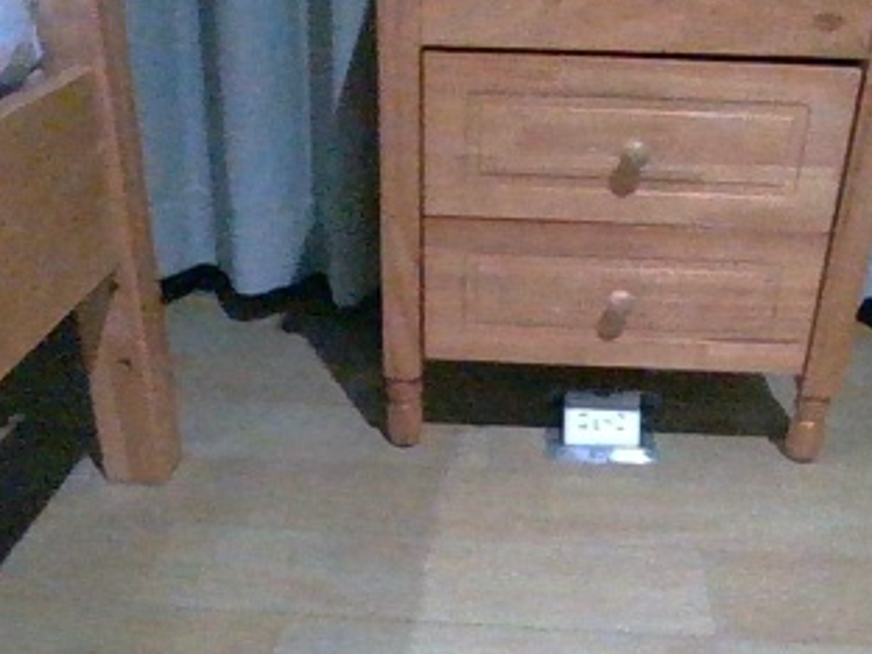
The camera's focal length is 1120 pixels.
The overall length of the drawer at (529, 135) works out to 14 inches.
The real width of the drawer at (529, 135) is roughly 5 inches.
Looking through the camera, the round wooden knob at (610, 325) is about 41 inches away.
